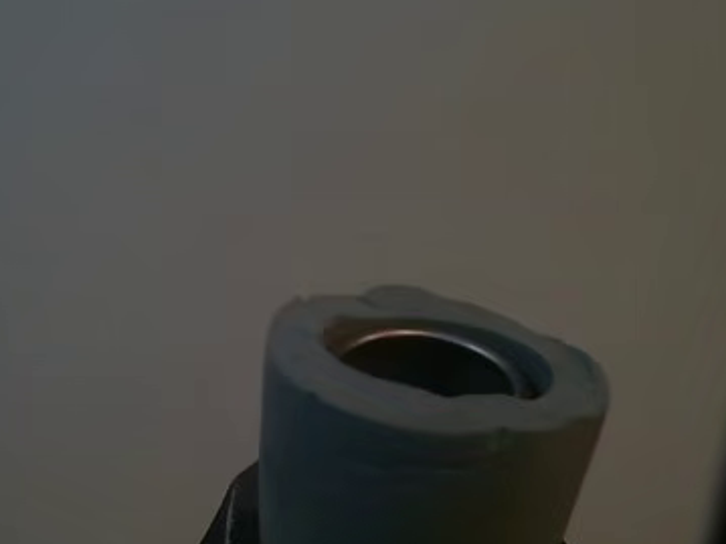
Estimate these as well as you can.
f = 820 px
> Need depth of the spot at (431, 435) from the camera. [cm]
5.7
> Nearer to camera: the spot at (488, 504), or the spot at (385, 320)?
spot at (488, 504)
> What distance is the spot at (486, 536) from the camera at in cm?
6.0
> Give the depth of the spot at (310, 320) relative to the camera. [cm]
7.4
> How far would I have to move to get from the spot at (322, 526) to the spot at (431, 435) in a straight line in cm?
1.1
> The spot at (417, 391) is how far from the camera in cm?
6.1
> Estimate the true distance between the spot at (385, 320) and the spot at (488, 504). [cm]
2.6
